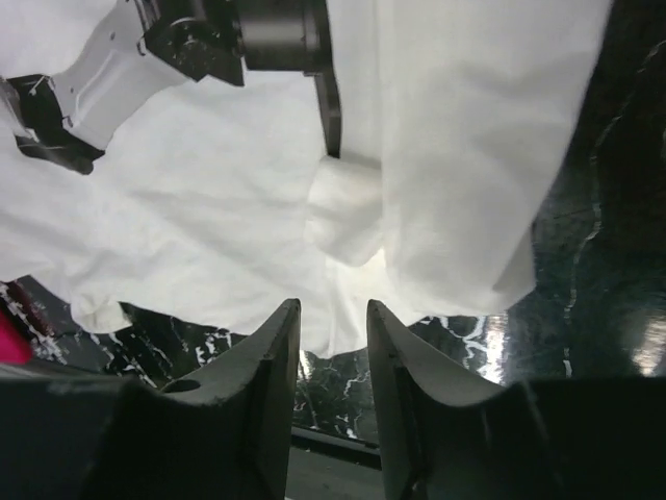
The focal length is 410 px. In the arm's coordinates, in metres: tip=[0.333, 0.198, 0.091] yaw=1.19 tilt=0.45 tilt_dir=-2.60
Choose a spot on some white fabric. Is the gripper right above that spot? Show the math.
White fabric: pixel (183, 226)
Going straight down, the gripper lands at: (388, 209)
Offset right in the picture ≈ -0.140 m
Offset up in the picture ≈ -0.039 m
Picture right, in the arm's axes = (cos(yaw), sin(yaw)) = (cos(1.19), sin(1.19)) = (0.372, 0.928)
Picture up, in the arm's axes = (-sin(yaw), cos(yaw)) = (-0.928, 0.372)
Move = offset right × picture right + offset up × picture up = -0.140 × (0.372, 0.928) + (-0.039) × (-0.928, 0.372) = (-0.016, -0.144) m
New position = tip + move = (0.333, 0.198) + (-0.016, -0.144) = (0.317, 0.054) m
Distance to move = √((-0.016)² + (-0.144)²) = 0.145 m
Lined up (within 0.02 m)? 0.145 ≥ 0.02, so no
